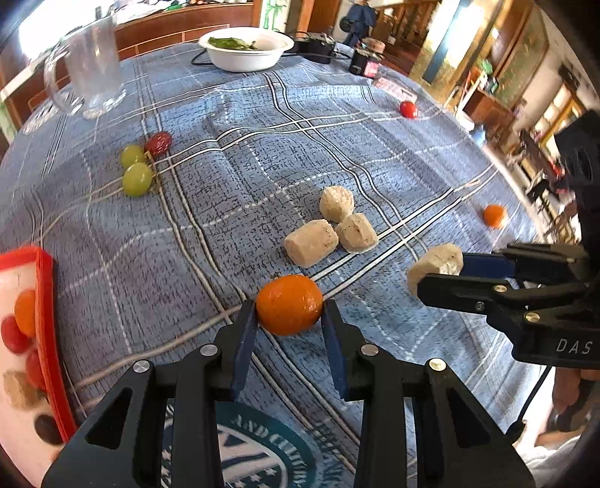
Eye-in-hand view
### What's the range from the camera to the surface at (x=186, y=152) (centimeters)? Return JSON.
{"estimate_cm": 18.3}

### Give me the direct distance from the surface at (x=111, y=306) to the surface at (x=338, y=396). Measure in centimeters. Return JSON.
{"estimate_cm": 15.5}

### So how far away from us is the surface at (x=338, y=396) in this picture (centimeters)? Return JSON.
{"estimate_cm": 11.3}

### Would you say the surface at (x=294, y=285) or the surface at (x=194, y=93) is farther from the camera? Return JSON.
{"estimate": "surface at (x=194, y=93)"}

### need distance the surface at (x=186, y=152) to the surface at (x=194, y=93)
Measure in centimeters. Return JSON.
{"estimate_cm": 13.2}

